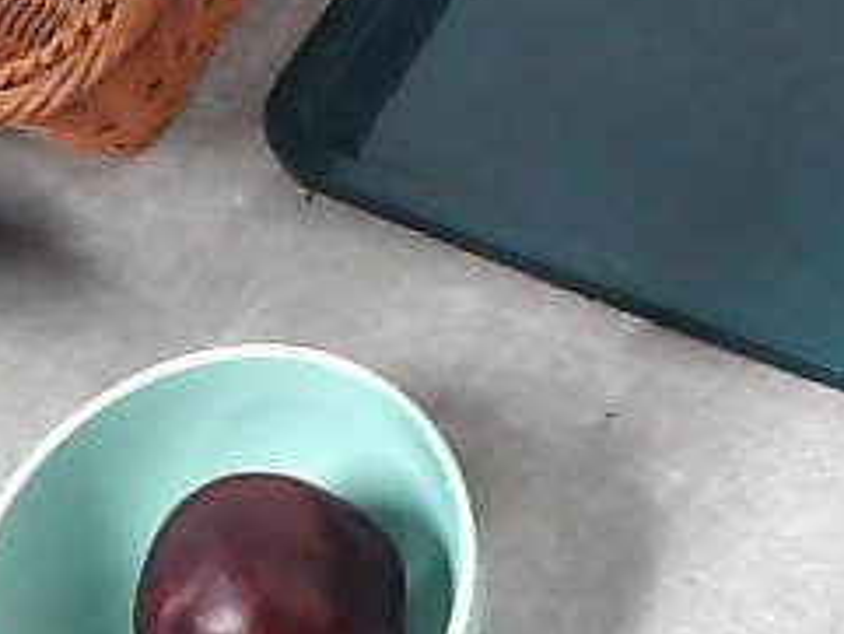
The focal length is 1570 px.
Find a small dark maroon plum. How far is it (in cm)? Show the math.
Location: (267, 607)
Edges: (138, 604), (400, 619)
Size in the image = sqrt((400 - 138)**2 + (619 - 604)**2) = 262 px
Physical size ~ 5.8 cm
Distance from the camera = focal length * physical size / size in the image = 1570 * 5.8 / 262 = 34.8 cm
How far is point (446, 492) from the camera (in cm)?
35.0
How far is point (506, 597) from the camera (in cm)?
38.6
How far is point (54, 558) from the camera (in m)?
0.379
